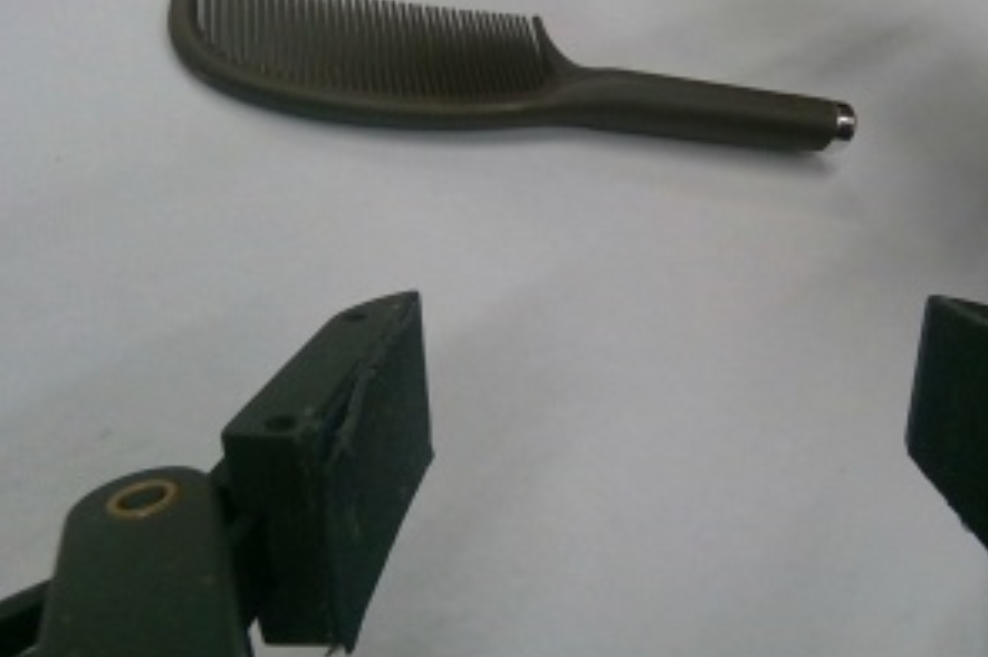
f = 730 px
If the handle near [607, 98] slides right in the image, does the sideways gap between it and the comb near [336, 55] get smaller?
no
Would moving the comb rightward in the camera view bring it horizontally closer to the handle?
yes
